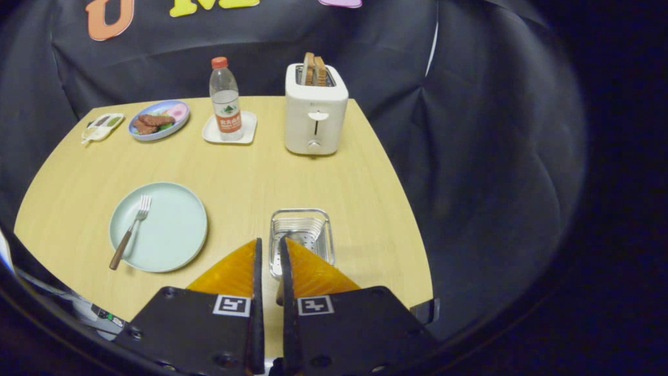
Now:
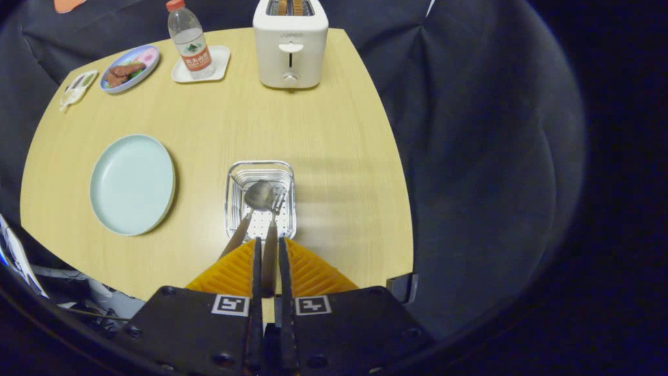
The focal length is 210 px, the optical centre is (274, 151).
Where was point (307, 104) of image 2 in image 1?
[328, 169]
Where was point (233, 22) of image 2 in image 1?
[259, 89]
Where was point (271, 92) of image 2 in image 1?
[295, 158]
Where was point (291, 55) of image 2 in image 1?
[317, 123]
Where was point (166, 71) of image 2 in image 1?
[196, 129]
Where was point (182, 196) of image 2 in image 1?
[211, 245]
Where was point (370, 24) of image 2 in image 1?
[376, 91]
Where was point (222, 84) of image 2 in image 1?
[250, 148]
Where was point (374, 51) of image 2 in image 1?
[381, 119]
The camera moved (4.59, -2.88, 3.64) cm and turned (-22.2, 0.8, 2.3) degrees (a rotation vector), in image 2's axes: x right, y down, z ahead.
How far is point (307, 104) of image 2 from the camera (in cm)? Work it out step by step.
In image 1: (328, 169)
Lens distortion: too large to triangulate
Estimated depth: about 39.3 cm
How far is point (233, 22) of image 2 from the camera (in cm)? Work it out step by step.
In image 1: (259, 89)
Lens distortion: too large to triangulate
Estimated depth: about 58.9 cm
